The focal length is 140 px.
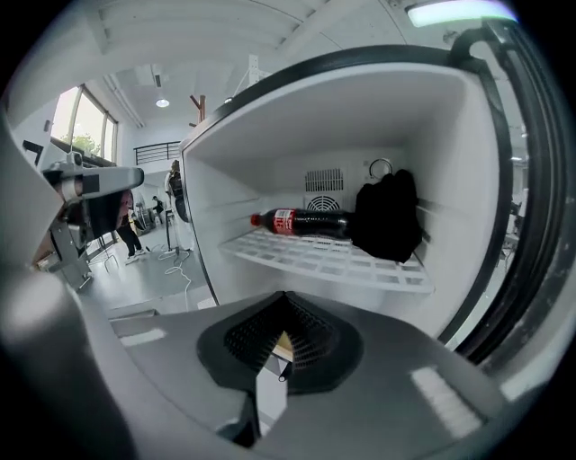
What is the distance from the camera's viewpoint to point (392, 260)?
0.157m

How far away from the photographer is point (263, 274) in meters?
0.399

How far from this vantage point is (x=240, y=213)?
319 mm

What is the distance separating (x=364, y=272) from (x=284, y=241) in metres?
0.167

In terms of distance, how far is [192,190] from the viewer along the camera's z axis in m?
0.216

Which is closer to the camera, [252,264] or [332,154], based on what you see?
[332,154]

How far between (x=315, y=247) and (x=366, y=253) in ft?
0.284

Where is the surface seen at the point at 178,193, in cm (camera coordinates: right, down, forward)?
(-175.7, -51.6, 183.7)

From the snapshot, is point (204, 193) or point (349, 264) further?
point (204, 193)

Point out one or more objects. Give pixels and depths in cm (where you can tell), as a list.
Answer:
- red label (283, 221): 28.0 cm
- white wire shelf (333, 256)

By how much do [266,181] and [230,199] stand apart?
116 millimetres

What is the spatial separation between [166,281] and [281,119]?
2084mm

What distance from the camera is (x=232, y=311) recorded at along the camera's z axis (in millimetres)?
73

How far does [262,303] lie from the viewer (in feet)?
0.282

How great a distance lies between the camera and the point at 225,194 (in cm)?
27.8

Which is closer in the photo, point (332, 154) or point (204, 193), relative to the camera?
point (204, 193)

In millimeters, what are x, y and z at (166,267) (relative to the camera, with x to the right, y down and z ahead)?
(-1790, 630, 1592)

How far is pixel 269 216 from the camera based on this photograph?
1.000 ft
